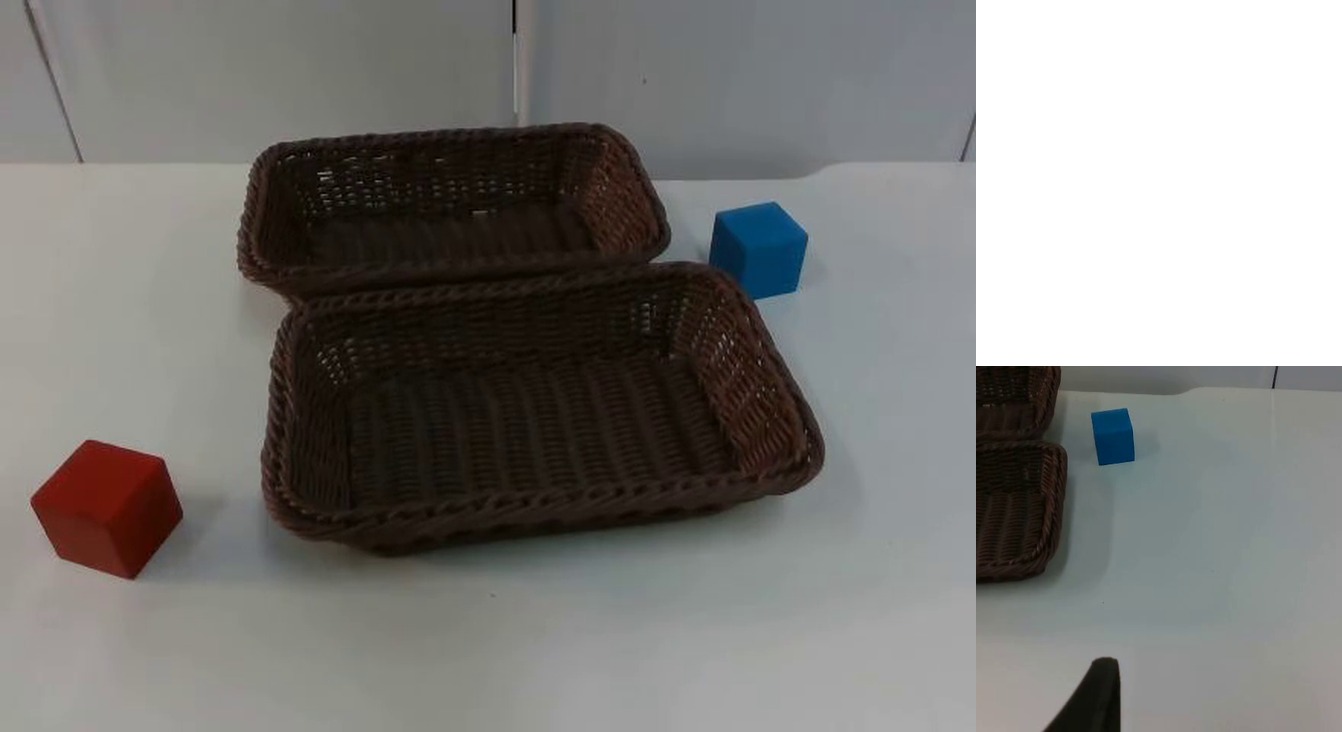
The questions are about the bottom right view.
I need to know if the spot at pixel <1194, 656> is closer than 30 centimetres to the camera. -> no
